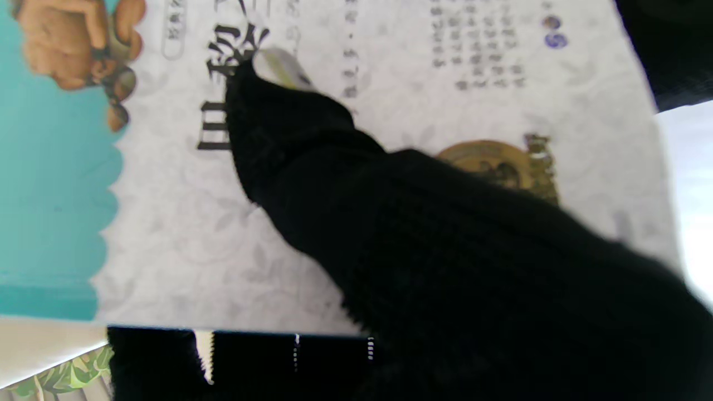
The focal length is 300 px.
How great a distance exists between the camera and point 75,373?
14.69 inches

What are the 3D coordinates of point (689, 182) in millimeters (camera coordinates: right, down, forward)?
(1149, -58, 994)

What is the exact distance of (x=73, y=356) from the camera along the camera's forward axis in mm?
369

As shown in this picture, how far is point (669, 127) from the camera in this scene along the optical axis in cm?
99.8

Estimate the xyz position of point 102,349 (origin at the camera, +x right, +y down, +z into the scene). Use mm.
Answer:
(-309, 190, 383)

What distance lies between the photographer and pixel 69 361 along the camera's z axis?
37.1cm

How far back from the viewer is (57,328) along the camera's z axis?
14.33 inches

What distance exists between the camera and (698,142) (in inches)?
37.43

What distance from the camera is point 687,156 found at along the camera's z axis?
3.207 ft

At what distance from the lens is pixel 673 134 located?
3.263 feet

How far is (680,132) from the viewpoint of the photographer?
980 mm
